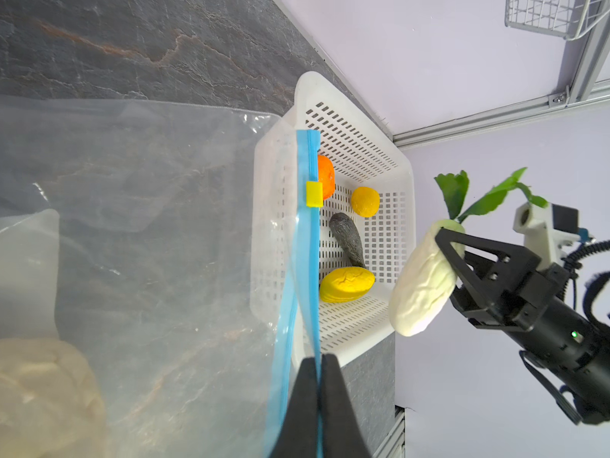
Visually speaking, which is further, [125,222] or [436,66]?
[436,66]

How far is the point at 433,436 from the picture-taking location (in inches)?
26.83

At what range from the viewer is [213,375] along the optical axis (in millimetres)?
265

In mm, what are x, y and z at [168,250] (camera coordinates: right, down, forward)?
(-121, 18, 235)

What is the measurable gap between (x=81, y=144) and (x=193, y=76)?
0.12m

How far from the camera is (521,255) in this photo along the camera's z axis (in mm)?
236

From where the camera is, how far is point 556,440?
1.779 feet

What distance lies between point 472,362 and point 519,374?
0.308 ft

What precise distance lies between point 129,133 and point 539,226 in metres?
0.40

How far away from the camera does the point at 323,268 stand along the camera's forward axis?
418 mm

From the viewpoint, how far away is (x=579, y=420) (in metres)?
0.23

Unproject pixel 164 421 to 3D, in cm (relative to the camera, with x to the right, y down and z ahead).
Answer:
(-12.0, 15.5, 22.8)

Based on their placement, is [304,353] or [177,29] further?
[177,29]

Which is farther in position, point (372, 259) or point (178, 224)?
point (372, 259)

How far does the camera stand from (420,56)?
1.585 ft

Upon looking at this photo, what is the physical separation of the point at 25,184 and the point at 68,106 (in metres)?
0.06

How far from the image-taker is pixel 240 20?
30.7cm
